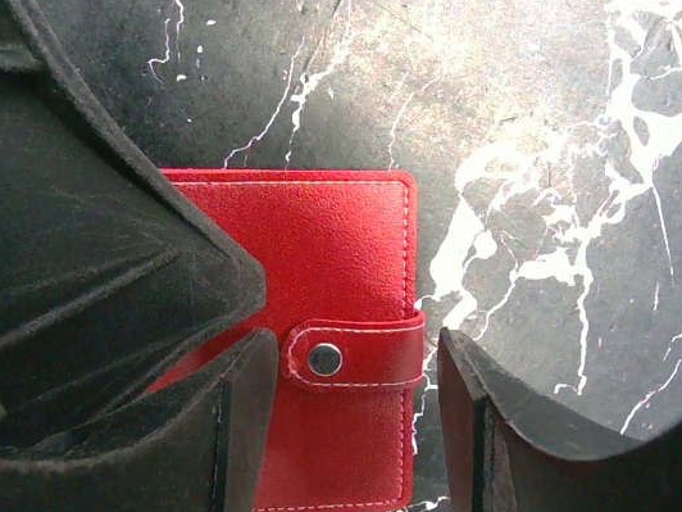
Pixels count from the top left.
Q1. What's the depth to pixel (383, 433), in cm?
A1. 16.4

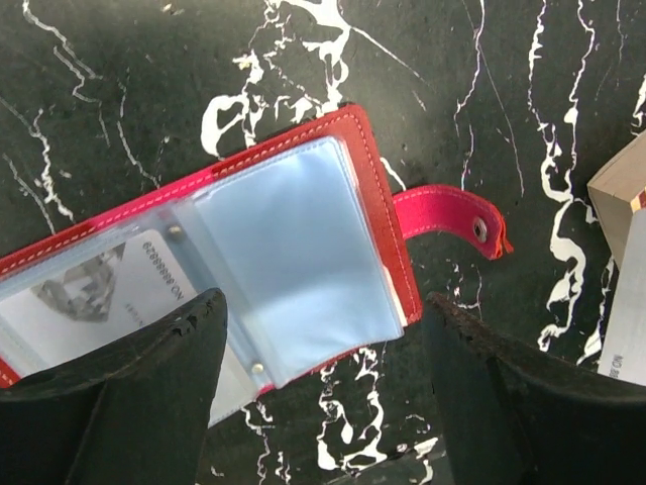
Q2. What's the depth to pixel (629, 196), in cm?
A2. 18.9

